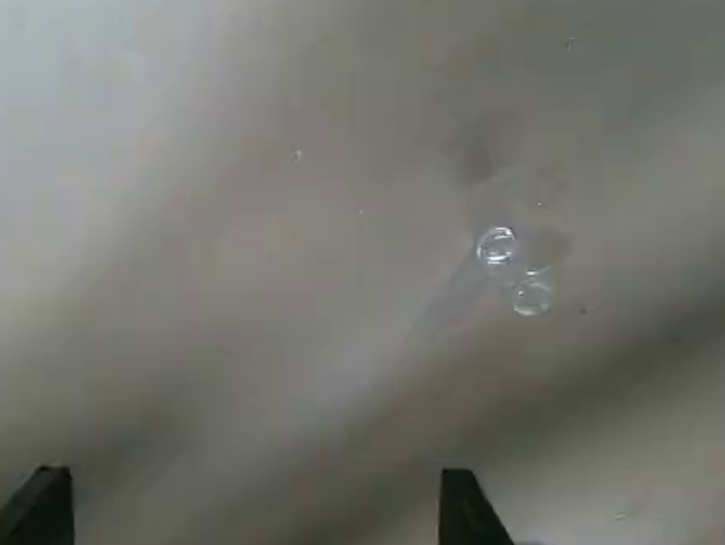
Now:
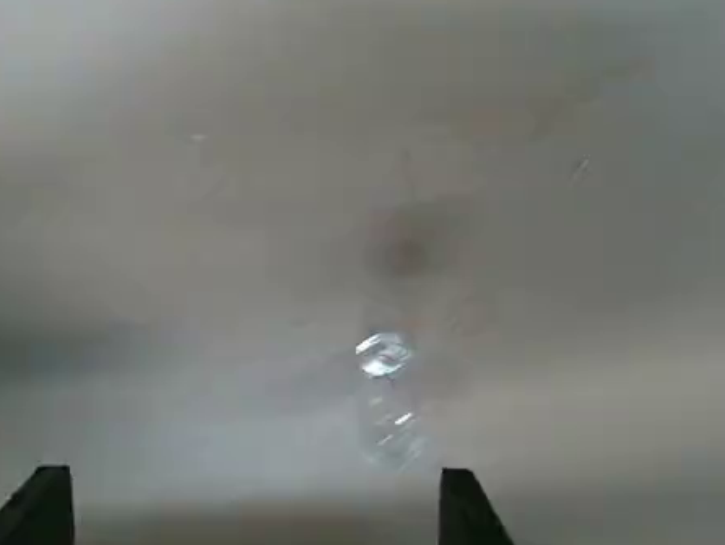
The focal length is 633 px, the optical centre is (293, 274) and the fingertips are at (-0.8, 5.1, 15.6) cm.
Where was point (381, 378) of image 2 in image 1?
[502, 263]
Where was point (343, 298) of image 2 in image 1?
[446, 220]
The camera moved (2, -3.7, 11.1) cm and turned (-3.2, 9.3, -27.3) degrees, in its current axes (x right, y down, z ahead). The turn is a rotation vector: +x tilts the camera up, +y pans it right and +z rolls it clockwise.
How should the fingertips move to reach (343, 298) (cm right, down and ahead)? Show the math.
Match in image 1: (446, 220)
Lens distortion: small
Without the rotation = (446, 220) rotated by (3.2, -9.3, 27.3) degrees = (360, 238)
Shift in y = 238 - 298 = -60 px
Pixels from centre = 238 - 274 = -36 px
Depth = (focal length * move down - pixels from centre * move ahead) / shift = (633 * (-3.7) - (-36) * 11.1) / (-60) = (-2342.1 - (-399.6)) / (-60) = -1942.5 / (-60) = 32.4 cm
Right of the camera = (x - centre x) * depth / focal length = (343 - 293) * 32.4 / 633 = 2.6 cm
Down from the camera = (y - centre y) * depth / focal length = (298 - 274) * 32.4 / 633 = 1.2 cm
From the fingertips = (right, down, depth) - fingertips = (2.6, 1.2, 32.4) - (-0.8, 5.1, 15.6) = (3.4, -3.9, 16.8) cm
Is that point where the fingertips would close? no
